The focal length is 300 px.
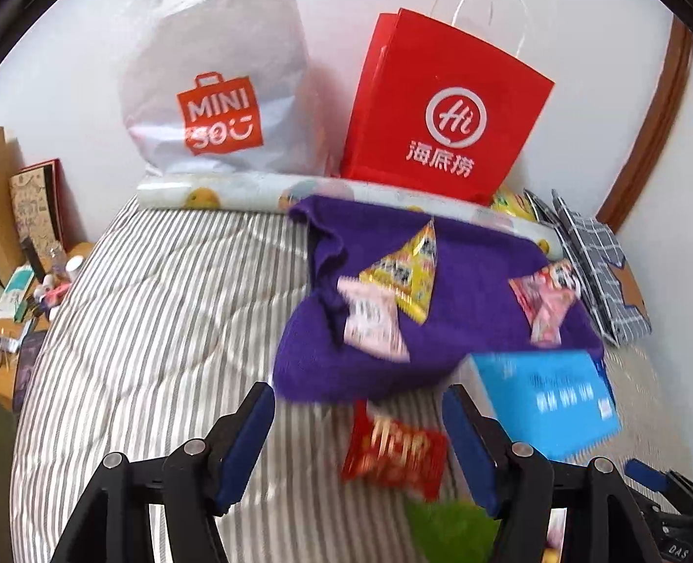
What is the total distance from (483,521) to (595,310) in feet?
1.344

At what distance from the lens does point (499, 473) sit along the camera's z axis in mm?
59

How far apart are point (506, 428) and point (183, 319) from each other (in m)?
0.241

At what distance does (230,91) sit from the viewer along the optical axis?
0.248 m

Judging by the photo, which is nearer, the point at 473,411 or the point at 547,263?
the point at 473,411

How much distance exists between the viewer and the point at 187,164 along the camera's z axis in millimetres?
296

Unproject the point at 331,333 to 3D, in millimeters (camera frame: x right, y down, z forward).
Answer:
(-10, 35, 202)

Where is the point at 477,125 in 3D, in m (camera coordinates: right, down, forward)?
(0.167, -0.209, 0.332)

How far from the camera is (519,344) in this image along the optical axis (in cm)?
27.0

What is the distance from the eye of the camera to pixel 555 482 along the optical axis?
0.175 ft

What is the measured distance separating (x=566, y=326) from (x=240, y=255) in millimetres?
384

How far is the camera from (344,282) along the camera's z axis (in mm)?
252

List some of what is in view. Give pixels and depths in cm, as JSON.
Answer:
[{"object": "purple cloth", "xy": [475, 281], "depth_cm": 32.9}]

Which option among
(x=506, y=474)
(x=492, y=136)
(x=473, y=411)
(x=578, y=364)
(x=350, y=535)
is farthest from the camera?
(x=492, y=136)

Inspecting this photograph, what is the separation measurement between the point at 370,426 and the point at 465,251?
0.903ft

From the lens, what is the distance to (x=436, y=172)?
382 millimetres

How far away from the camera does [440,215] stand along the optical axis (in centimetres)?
35.4

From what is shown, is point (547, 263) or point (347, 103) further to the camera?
point (347, 103)
